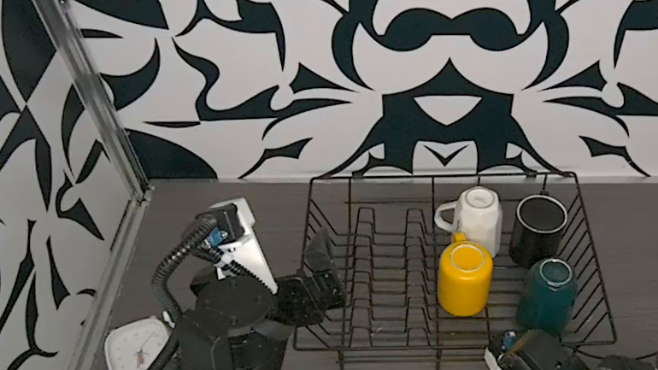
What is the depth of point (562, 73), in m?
1.111
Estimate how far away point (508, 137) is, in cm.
121.1
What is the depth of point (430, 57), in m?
1.078
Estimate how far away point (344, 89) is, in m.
1.126
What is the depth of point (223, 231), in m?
0.557
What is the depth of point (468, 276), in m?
0.962
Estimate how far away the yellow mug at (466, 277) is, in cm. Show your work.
Opposite edges: (466, 237), (466, 317)
Physical size: about 13.0 cm
Size in pixels = 317 - 237 = 80 px
Focal length: about 650 px
Depth = focal length * physical size / size in pixels = 650 * 13.0 / 80 = 105.6 cm
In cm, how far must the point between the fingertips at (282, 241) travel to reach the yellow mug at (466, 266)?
34.3
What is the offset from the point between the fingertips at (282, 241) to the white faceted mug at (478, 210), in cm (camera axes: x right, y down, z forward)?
23.9, -5.1, 31.9
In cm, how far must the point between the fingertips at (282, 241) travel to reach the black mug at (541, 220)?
47.0
